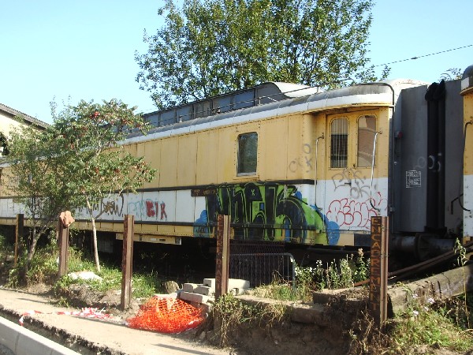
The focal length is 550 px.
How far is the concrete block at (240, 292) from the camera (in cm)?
762.1
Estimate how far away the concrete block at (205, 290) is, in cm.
808.6
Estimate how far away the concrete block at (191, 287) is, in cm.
845.3
